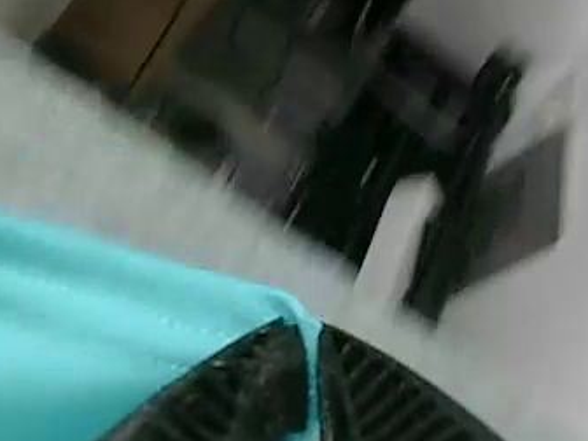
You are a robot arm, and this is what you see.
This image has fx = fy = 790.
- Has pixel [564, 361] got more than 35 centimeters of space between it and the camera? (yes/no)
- Yes.
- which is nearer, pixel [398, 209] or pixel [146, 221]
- Pixel [146, 221].
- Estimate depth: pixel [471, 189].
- 116.8 centimeters.
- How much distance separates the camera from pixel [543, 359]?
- 84.1 centimeters.
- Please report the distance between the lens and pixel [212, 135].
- 122.5 centimeters.
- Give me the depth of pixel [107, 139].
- 37.0 centimeters.
